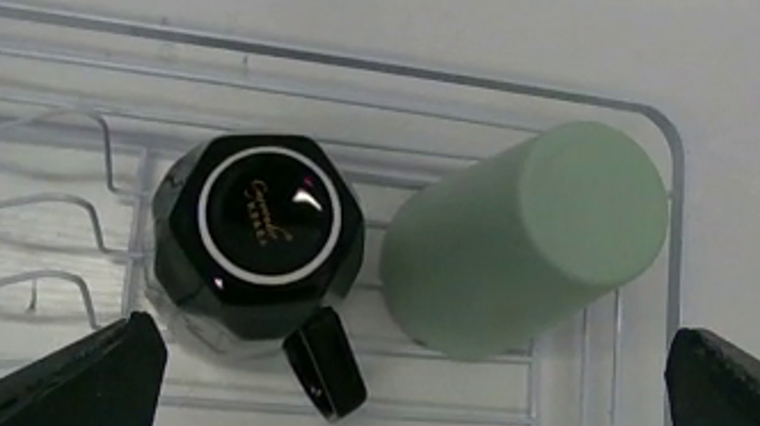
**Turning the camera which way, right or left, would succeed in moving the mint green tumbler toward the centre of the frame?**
Right

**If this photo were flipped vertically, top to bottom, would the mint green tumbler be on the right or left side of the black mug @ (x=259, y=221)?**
Right

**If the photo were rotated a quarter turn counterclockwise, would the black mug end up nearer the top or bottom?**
Bottom

